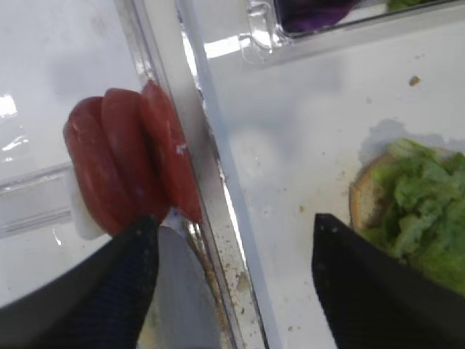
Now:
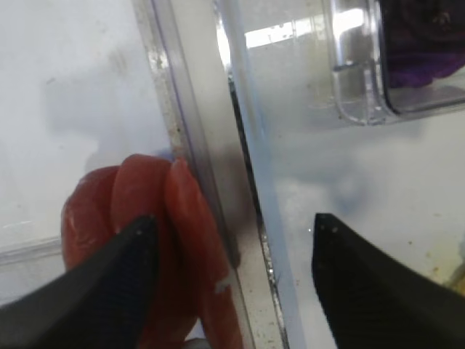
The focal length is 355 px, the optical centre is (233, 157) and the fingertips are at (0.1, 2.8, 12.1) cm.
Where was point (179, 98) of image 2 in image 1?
[146, 44]
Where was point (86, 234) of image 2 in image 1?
[86, 129]
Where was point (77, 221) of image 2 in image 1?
[78, 122]
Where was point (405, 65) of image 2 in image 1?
[303, 17]
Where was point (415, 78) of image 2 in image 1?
[310, 26]
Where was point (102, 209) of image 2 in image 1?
[95, 114]
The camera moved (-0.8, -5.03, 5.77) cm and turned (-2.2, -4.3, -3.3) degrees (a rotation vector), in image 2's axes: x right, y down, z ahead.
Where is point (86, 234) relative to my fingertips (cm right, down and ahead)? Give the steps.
Same point in image 1: (86, 129)
Lens distortion: small
Corrected for the turn = (86, 129) rotated by (2.2, 4.3, 3.3) degrees = (118, 109)
Shift in y = 109 - 234 = -125 px
Pixels from centre = 109 - 157 = -48 px
Depth = (focal length * move down - pixels from centre * move ahead) / shift = (355 * (-5.03) - (-48) * 5.77) / (-125) = (-1785.65 - (-276.96)) / (-125) = -1508.69 / (-125) = 12.1 cm
Right of the camera = (x - centre x) * depth / focal length = (86 - 233) * 12.1 / 355 = -5.0 cm
Down from the camera = (y - centre y) * depth / focal length = (234 - 157) * 12.1 / 355 = 2.6 cm
From the fingertips = (right, down, depth) - fingertips = (-5.0, 2.6, 12.1) - (0.1, 2.8, 12.1) = (-5.1, -0.2, 0.0) cm
Between the fingers? no
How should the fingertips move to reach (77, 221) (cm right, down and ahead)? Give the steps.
Same point in image 1: (78, 122)
Lens distortion: small
Corrected for the turn = (78, 122) rotated by (2.2, 4.3, 3.3) degrees = (111, 101)
Shift in y = 101 - 221 = -120 px
Pixels from centre = 101 - 157 = -56 px
Depth = (focal length * move down - pixels from centre * move ahead) / shift = (355 * (-5.03) - (-56) * 5.77) / (-120) = (-1785.65 - (-323.12)) / (-120) = -1462.53 / (-120) = 12.2 cm
Right of the camera = (x - centre x) * depth / focal length = (77 - 233) * 12.2 / 355 = -5.4 cm
Down from the camera = (y - centre y) * depth / focal length = (221 - 157) * 12.2 / 355 = 2.2 cm
From the fingertips = (right, down, depth) - fingertips = (-5.4, 2.2, 12.2) - (0.1, 2.8, 12.1) = (-5.5, -0.6, 0.1) cm
Between the fingers? no
